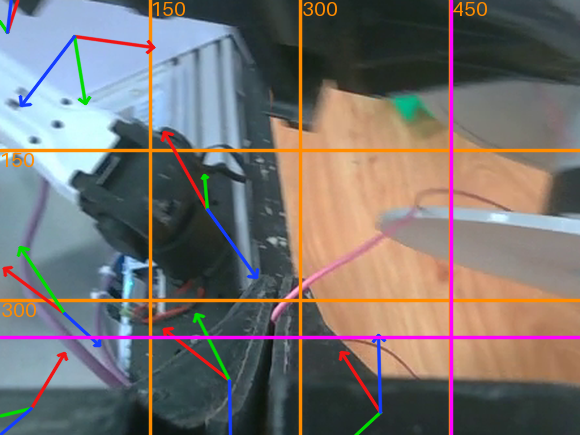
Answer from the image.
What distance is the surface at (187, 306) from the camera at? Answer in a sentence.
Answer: The z-distance from the camera to the surface at (187, 306) is 476 mm.
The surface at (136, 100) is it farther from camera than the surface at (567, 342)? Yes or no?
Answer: yes
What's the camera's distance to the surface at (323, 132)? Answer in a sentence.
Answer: The range from the camera to the surface at (323, 132) is 540 mm.
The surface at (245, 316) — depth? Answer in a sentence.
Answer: The surface at (245, 316) lies at roughly 112 mm from the camera.
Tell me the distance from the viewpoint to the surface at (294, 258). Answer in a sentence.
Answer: The distance from the camera to the surface at (294, 258) is 473 mm.
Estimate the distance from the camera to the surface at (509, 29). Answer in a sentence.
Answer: The surface at (509, 29) is at a depth of 146 mm.
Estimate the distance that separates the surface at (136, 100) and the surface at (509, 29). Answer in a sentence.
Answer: The distance from the surface at (136, 100) to the surface at (509, 29) is 598 mm.
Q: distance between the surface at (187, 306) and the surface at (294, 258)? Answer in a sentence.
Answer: As the crow flies, the surface at (187, 306) to the surface at (294, 258) is 99 mm.
